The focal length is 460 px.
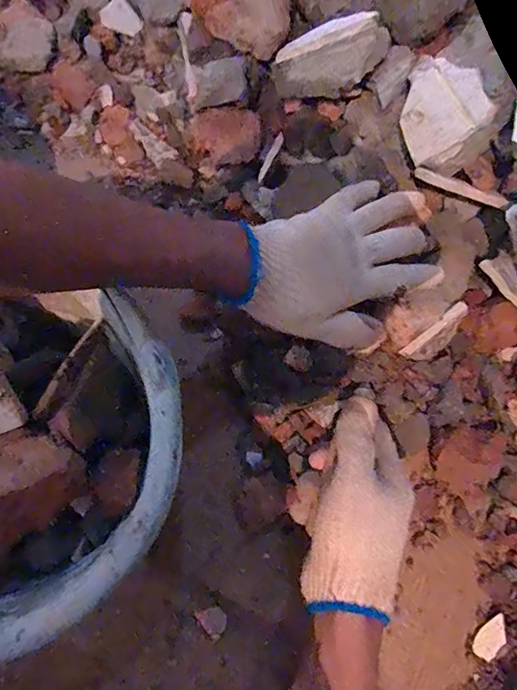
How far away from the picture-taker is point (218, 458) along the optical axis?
0.454 m

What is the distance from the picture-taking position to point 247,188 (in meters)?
0.480

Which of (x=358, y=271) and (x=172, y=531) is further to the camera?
(x=172, y=531)

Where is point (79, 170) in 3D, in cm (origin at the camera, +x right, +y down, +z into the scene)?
(-20.4, -19.9, 52.7)

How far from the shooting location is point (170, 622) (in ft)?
1.421

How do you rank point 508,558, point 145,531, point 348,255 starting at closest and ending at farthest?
point 145,531 < point 348,255 < point 508,558

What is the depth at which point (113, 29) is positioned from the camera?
517 millimetres

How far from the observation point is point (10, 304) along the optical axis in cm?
36.7

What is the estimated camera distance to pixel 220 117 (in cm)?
43.5

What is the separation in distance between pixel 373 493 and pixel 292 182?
29.6 centimetres

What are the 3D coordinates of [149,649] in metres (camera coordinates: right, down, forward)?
(-0.100, 0.281, 0.426)

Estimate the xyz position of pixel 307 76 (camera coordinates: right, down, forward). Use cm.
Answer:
(4.2, -23.5, 40.5)

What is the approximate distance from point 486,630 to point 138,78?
2.214 feet

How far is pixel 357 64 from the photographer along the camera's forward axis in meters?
0.387

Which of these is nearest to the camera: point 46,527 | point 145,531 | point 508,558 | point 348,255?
point 145,531

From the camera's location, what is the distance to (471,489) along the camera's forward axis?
0.444m

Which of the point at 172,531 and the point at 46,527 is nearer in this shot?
the point at 46,527

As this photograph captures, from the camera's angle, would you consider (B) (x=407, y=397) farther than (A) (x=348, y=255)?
Yes

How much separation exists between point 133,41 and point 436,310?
0.448m

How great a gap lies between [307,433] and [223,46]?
368 mm

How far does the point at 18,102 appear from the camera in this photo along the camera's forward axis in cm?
52.0

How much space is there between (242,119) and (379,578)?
0.403 meters

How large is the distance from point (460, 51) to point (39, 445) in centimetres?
42.2
